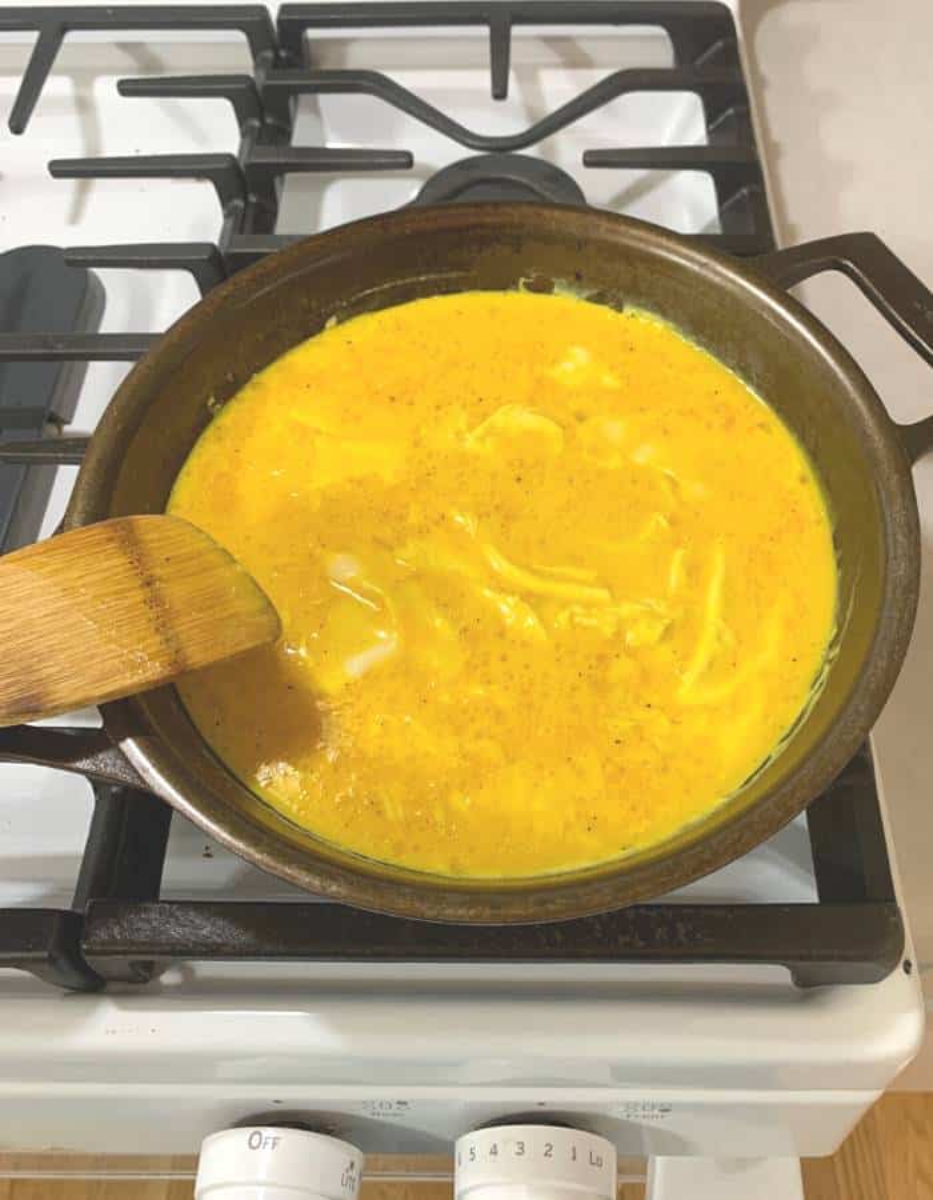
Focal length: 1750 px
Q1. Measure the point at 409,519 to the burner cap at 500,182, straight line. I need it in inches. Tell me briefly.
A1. ~7.0 inches

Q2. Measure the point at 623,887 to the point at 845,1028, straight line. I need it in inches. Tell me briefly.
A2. ~4.0 inches

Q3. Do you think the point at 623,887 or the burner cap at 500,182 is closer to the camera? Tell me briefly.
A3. I'd say the point at 623,887.

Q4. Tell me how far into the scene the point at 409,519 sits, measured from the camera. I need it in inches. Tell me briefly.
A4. Its depth is about 26.8 inches.

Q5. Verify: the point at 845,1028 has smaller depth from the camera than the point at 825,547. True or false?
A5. true

